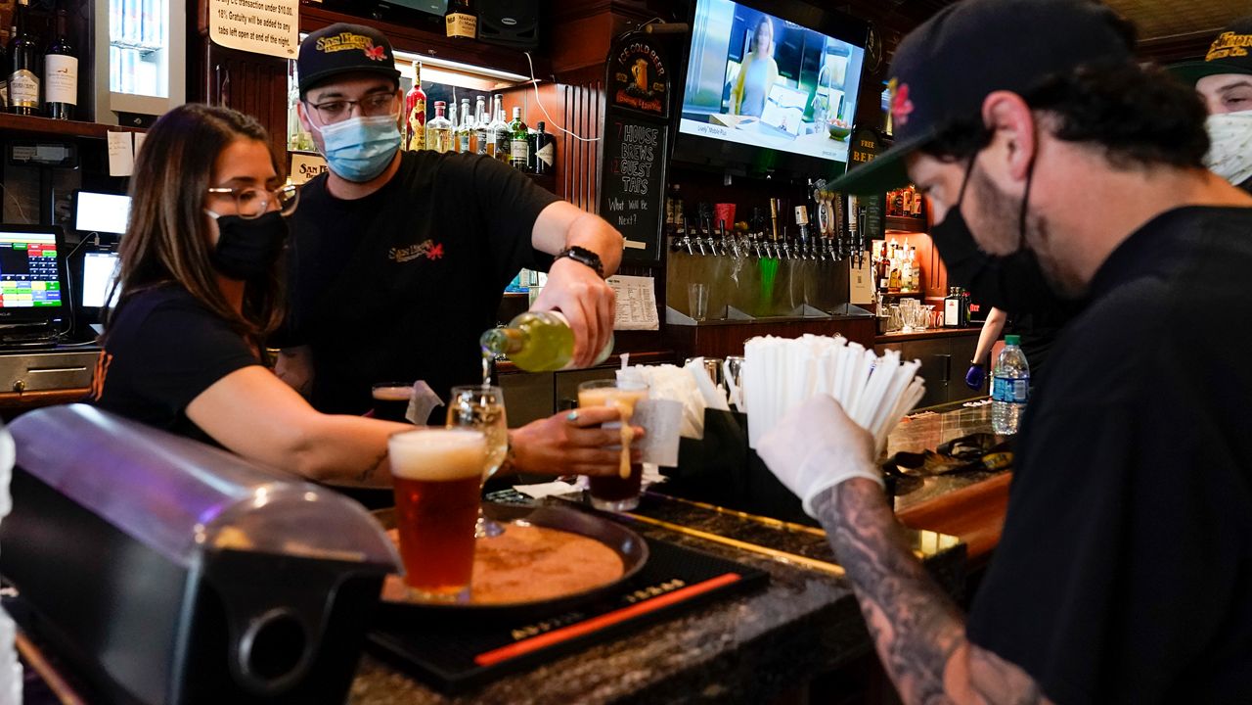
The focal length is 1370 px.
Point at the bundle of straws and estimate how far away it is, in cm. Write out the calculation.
Location: (827, 375)
Edge pixels: (742, 375), (924, 389)
Apparent size = √((924 − 742)² + (389 − 375)²) = 183 px
Actual size ≈ 20.0 cm
Distance from the camera = focal length × actual size / apparent size = 1370 × 20.0 / 183 = 149.7 cm
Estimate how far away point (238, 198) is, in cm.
159.9
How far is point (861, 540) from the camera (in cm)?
119.2
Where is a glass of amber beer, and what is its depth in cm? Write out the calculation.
Location: (437, 507)
Edge pixels: (437, 428), (437, 601)
Apparent size = 601 − 428 = 173 px
Actual size ≈ 14.5 cm
Distance from the camera = focal length × actual size / apparent size = 1370 × 14.5 / 173 = 114.8 cm
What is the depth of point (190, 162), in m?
1.559
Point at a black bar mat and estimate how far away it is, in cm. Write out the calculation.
Location: (559, 634)
Edge pixels: (383, 656), (767, 574)
Apparent size = √((767 − 383)² + (656 − 574)²) = 393 px
Actual size ≈ 31.5 cm
Distance from the camera = focal length × actual size / apparent size = 1370 × 31.5 / 393 = 109.8 cm
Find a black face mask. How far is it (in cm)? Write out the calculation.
Location: (993, 270)
Edge pixels: (944, 218), (1043, 311)
Apparent size = √((1043 − 944)² + (311 − 218)²) = 136 px
Actual size ≈ 11.9 cm
Distance from the camera = focal length × actual size / apparent size = 1370 × 11.9 / 136 = 119.9 cm
